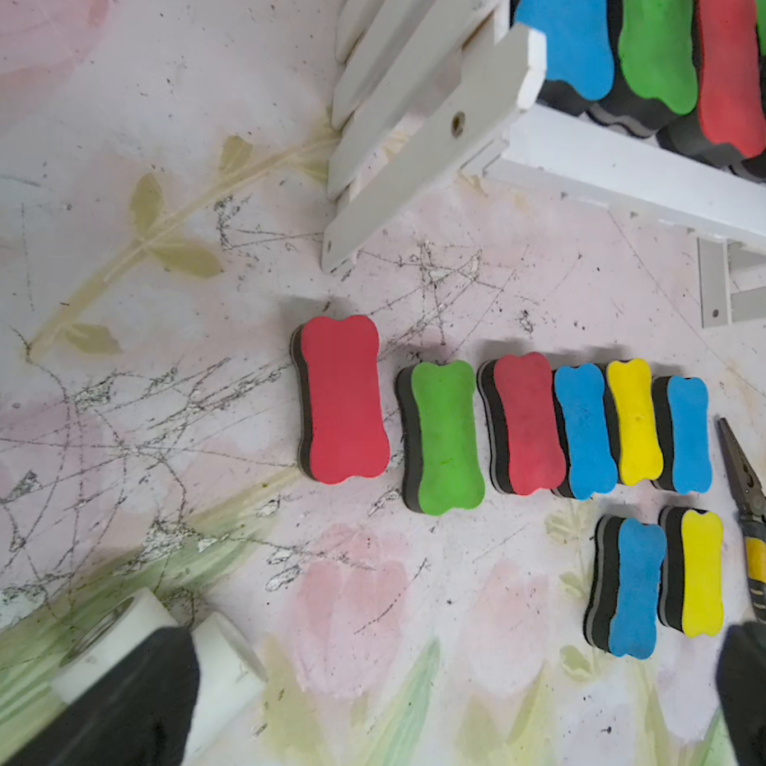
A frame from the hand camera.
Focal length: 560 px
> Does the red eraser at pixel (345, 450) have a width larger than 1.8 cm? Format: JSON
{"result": true}
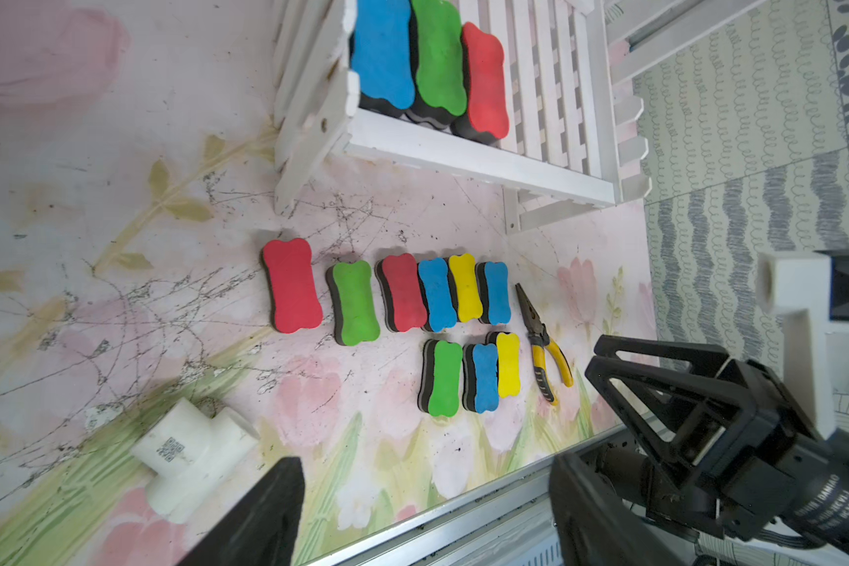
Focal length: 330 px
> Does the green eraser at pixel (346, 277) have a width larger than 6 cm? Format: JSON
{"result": false}
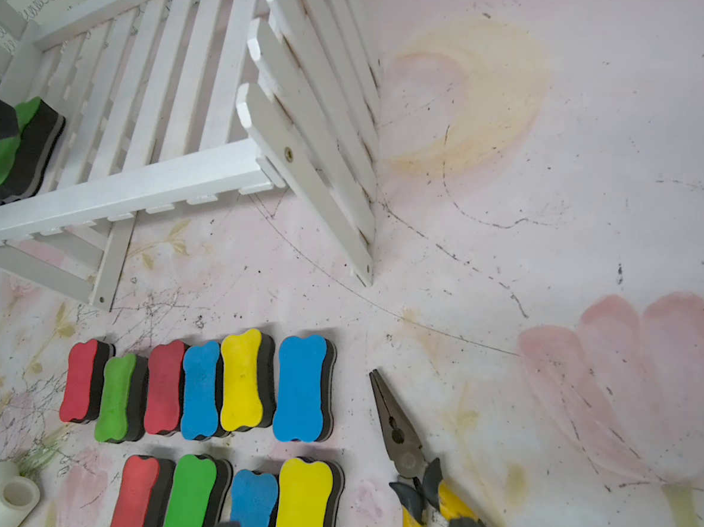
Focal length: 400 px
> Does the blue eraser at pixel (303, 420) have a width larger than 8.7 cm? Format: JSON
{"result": false}
